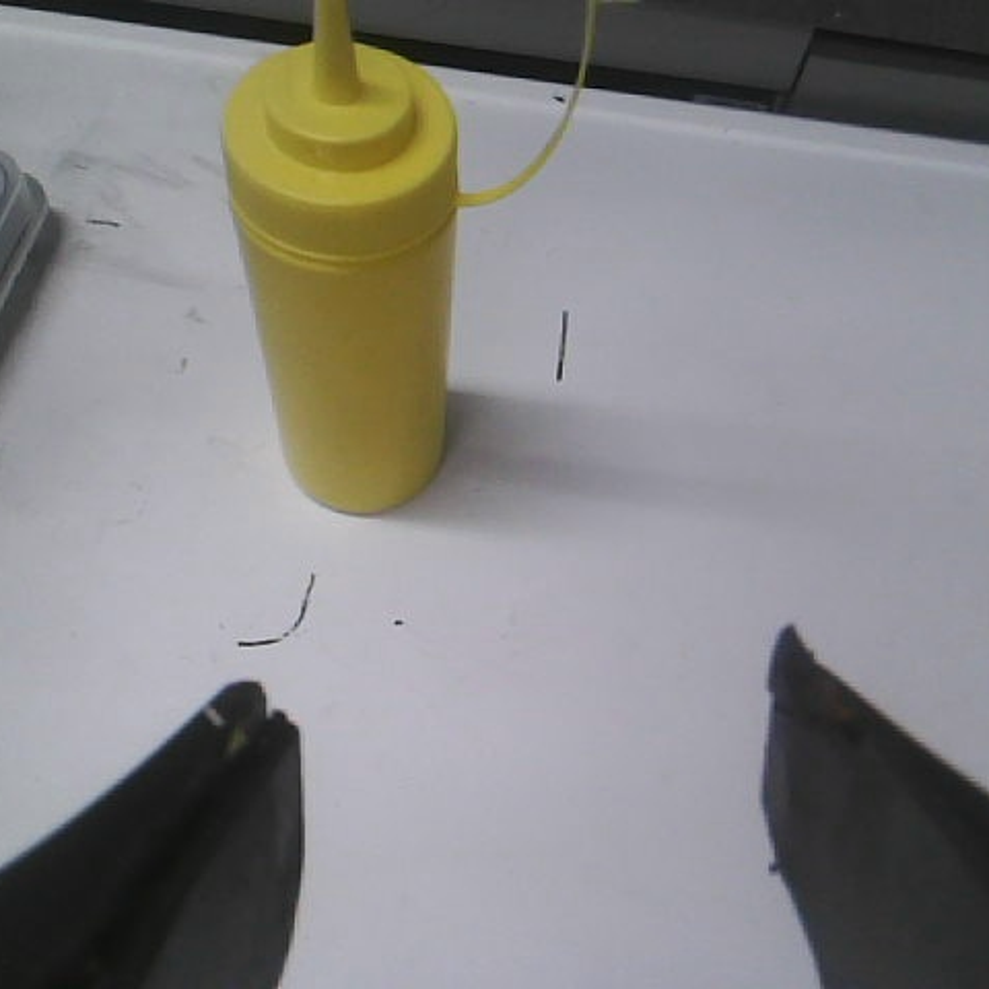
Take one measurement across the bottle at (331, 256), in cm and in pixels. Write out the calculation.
Real size: about 5.7 cm
Endpoints: (243, 259), (451, 253)
Apparent size = sqrt((451 - 243)^2 + (259 - 253)^2) = 208 px
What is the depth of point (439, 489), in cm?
39.6
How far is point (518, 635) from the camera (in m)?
0.368
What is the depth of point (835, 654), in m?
0.374
